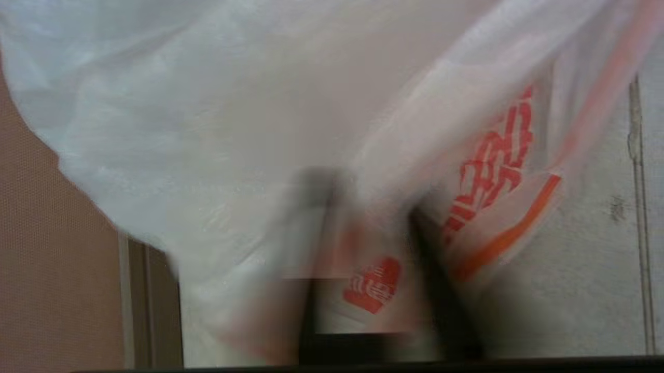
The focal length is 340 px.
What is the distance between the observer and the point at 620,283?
5.09 inches

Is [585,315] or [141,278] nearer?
[585,315]

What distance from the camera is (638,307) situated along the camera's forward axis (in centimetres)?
12.7

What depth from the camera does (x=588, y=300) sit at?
0.135m

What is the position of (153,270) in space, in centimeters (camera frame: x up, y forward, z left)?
(-6.7, 28.2, 15.1)

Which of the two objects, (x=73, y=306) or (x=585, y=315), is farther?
(x=73, y=306)

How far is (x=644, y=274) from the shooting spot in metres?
0.125

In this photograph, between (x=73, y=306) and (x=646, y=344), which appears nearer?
(x=646, y=344)

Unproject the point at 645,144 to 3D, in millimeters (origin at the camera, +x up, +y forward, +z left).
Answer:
(17, 124, -116)

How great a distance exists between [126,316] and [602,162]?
32.1 cm

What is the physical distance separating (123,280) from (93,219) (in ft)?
0.174

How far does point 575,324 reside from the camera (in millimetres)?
137

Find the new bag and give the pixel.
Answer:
[207,130]

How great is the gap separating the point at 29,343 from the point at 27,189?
10.3cm

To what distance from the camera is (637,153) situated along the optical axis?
12.5 cm

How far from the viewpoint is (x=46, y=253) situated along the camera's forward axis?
9.02 inches

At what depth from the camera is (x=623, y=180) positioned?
5.01 inches

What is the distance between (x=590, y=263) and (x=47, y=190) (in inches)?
12.40
